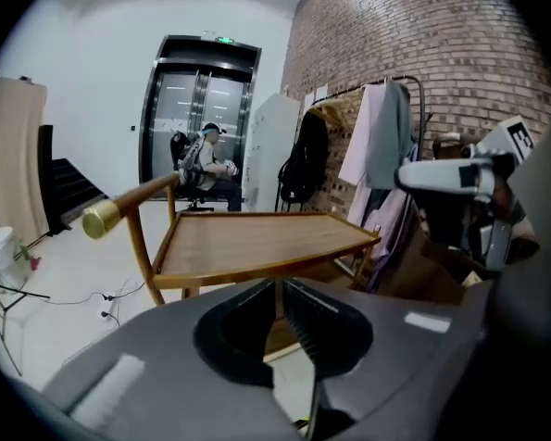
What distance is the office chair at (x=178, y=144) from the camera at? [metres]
The camera is 1.334m from the office chair at (x=178, y=144).
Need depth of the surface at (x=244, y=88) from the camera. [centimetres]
Approximately 211.0cm.
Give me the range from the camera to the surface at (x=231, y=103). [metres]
The depth is 2.165m.
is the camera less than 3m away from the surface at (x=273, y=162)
Yes.
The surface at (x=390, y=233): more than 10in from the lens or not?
Yes.
